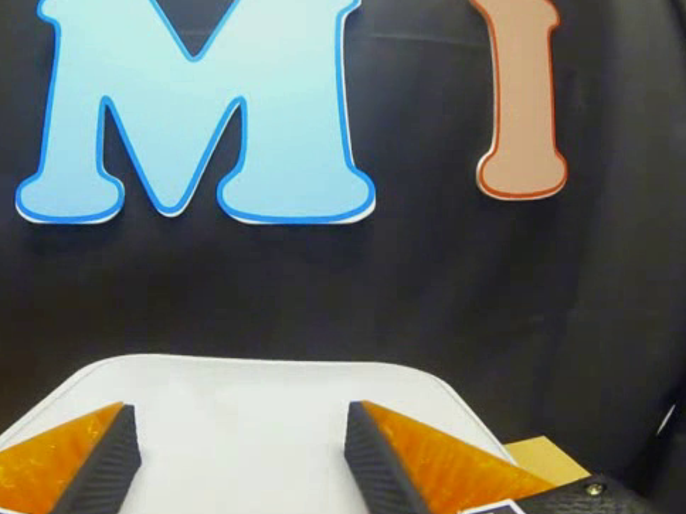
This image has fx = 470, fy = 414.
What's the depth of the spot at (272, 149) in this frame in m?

roughly 0.404 m

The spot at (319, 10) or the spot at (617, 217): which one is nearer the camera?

the spot at (319, 10)

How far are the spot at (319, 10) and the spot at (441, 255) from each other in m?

roughly 0.327 m

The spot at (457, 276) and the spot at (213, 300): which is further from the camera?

the spot at (457, 276)

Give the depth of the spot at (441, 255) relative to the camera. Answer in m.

roughly 0.498 m

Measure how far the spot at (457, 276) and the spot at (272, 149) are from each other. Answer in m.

roughly 0.266 m

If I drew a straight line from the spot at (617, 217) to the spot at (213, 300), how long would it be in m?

roughly 0.554 m

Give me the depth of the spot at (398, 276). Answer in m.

roughly 0.487 m

